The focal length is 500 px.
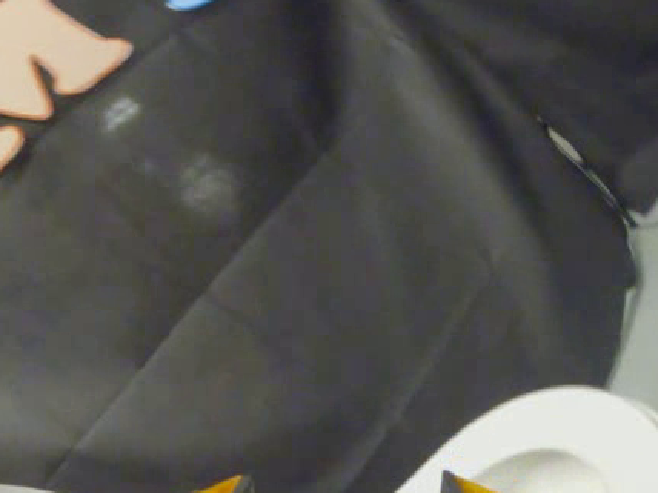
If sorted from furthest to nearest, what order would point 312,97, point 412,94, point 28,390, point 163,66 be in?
point 412,94, point 312,97, point 163,66, point 28,390

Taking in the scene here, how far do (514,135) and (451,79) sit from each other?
166 millimetres

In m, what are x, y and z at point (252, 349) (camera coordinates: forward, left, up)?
(0.617, 0.097, -0.147)

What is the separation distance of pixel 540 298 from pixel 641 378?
252 millimetres

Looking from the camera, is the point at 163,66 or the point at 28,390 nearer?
the point at 28,390

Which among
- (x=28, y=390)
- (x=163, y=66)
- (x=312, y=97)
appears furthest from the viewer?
(x=312, y=97)

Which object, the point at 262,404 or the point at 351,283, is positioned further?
the point at 351,283

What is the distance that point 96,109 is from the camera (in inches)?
23.86

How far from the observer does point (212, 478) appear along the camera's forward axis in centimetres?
55.0

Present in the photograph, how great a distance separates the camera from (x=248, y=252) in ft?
2.13

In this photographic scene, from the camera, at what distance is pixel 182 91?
2.153ft

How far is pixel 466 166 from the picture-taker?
804 millimetres

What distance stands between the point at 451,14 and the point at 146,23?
552 millimetres

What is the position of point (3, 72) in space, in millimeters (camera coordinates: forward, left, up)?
(556, 452, 290)

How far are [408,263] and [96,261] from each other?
0.43 m

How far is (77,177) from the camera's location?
589 millimetres

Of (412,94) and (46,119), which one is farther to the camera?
(412,94)

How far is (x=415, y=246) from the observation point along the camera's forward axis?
732 mm

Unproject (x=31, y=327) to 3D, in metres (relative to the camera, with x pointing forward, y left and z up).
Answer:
(0.544, 0.373, -0.107)

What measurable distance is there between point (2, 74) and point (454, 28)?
2.582 feet

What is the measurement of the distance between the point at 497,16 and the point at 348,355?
28.84 inches

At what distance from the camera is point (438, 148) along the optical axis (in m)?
0.79

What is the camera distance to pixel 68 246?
57.5cm
